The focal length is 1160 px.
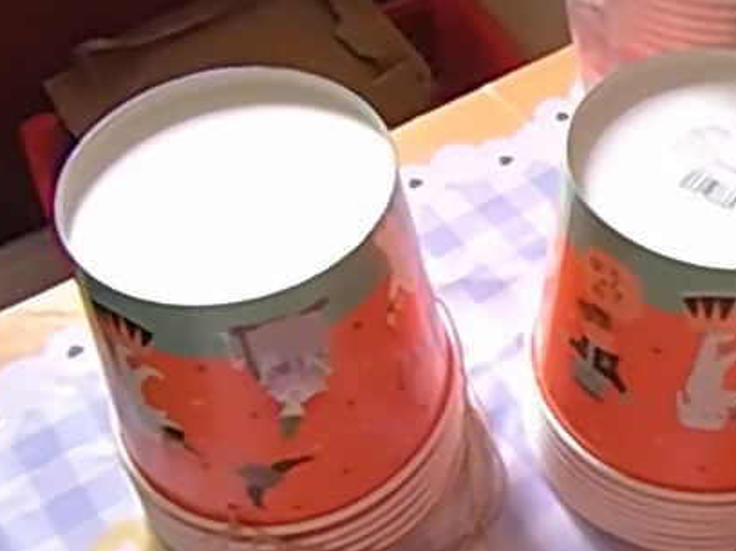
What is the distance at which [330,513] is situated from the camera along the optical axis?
515 mm

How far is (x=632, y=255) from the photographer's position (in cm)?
44.1

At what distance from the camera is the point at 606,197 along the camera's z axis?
1.499 feet

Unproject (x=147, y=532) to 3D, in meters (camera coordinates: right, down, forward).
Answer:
(-0.104, 0.124, 0.581)

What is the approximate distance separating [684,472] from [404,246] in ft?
0.519

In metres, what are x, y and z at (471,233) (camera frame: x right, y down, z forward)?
(0.064, -0.025, 0.703)

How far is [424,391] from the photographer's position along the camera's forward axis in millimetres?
522

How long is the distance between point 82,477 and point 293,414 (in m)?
0.186

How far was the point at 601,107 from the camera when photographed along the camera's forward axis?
1.630 ft

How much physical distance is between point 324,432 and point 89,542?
0.544 ft

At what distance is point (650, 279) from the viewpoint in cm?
43.7

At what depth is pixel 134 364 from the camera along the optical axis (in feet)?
1.533

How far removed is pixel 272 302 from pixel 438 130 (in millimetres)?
363

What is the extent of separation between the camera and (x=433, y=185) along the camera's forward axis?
0.730 metres

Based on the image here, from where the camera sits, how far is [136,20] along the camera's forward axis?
3.832 ft

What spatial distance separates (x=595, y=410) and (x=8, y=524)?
0.968 feet

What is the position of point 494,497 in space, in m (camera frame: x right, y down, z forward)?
(0.064, 0.111, 0.574)

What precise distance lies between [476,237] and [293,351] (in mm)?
272
